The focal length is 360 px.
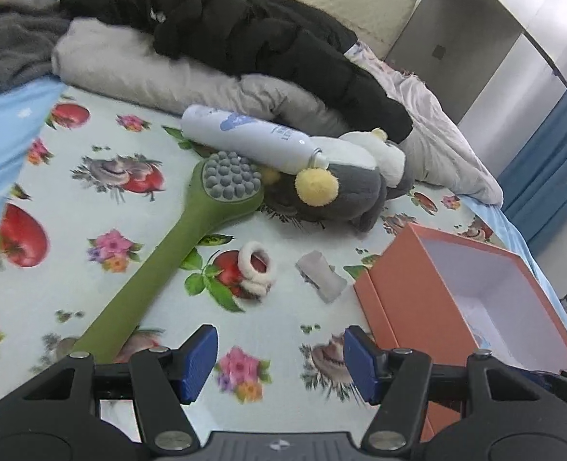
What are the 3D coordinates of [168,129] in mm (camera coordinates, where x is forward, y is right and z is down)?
(556, -188, -167)

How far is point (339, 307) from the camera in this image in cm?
44.1

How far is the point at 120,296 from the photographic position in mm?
293

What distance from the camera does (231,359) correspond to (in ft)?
1.072

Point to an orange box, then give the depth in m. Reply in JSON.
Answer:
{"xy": [407, 303], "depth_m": 0.391}

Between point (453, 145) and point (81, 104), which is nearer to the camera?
point (81, 104)

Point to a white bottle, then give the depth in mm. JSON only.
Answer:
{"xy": [248, 137], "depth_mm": 483}

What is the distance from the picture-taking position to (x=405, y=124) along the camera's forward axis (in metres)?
0.707

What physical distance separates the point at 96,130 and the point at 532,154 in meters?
2.680

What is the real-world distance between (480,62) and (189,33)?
1.915m

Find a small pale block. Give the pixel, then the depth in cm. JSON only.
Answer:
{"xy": [323, 277], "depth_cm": 44.3}

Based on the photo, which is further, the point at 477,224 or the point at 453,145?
the point at 453,145

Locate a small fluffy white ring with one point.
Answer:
[255, 269]

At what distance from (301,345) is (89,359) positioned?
1.025ft

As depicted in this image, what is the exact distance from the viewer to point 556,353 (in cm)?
43.3

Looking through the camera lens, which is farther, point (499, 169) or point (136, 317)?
point (499, 169)

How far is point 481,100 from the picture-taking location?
1.817 meters

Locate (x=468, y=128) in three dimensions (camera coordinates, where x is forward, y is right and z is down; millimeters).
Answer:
(1958, 1133, -641)

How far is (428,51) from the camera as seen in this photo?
200.2 cm

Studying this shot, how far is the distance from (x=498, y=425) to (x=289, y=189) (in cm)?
47.2

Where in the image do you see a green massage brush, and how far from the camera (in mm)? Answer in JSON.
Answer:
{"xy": [181, 246], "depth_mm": 373}

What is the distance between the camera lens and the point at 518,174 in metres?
2.219
